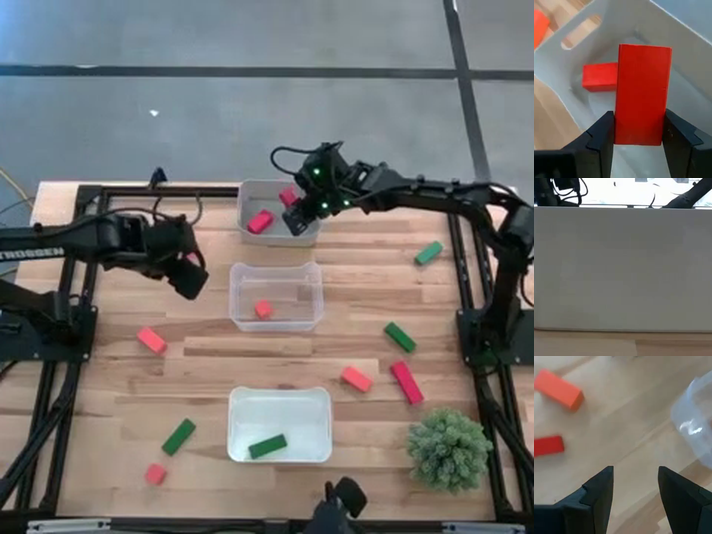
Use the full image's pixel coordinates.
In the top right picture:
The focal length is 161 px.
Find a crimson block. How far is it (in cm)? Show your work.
Location: (643, 84)
Edge pixels: (638, 145), (645, 45)
Span in the image = sqrt((645 - 638)^2 + (145 - 45)^2) = 100 px
Actual span: about 5.8 cm
Depth = focal length * actual span / span in the image = 161 * 5.8 / 100 = 9.3 cm
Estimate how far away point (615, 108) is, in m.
0.093
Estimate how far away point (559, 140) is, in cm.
22.0
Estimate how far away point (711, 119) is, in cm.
18.6
